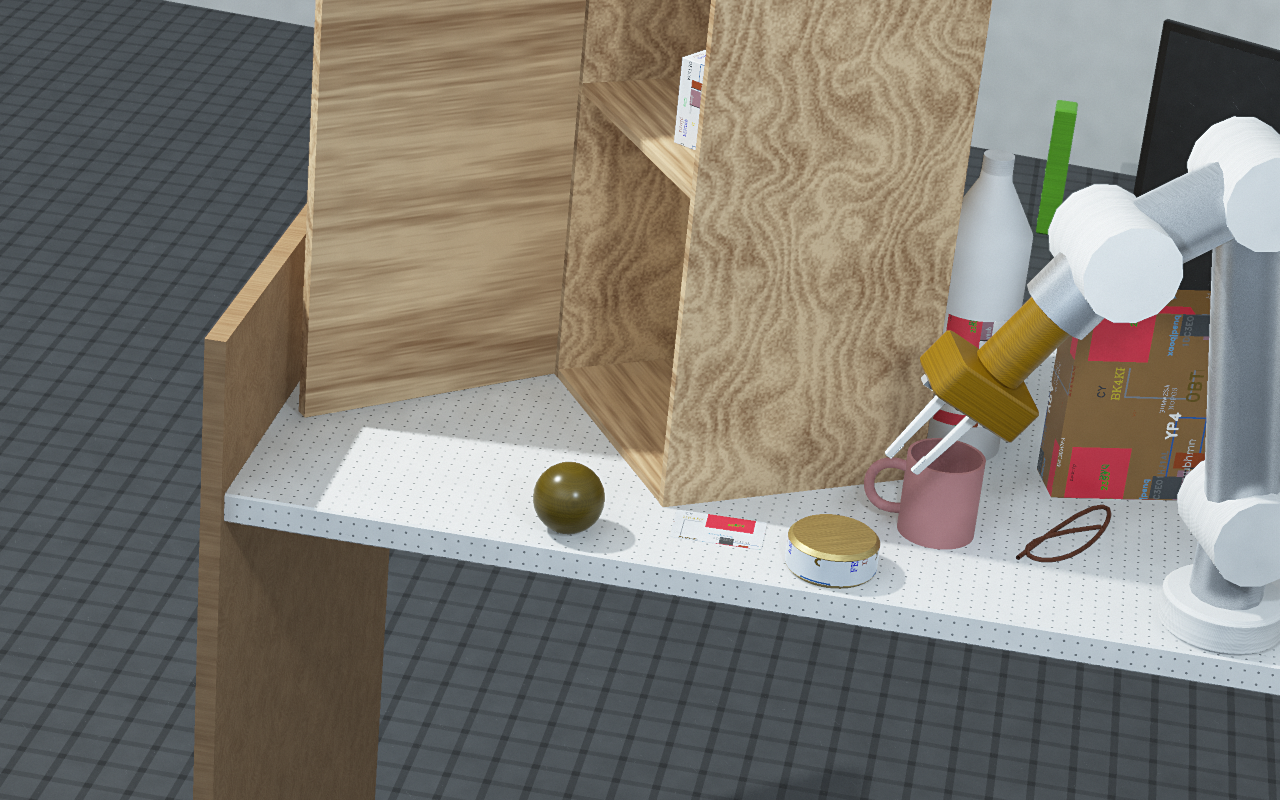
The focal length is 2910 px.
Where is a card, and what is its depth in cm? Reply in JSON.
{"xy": [718, 529], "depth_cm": 271.6}
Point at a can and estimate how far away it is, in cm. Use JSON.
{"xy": [832, 551], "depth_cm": 262.6}
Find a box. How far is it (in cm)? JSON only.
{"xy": [1129, 406], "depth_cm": 279.9}
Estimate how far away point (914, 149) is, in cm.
267.4
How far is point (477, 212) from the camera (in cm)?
284.4
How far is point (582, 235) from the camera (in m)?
2.914
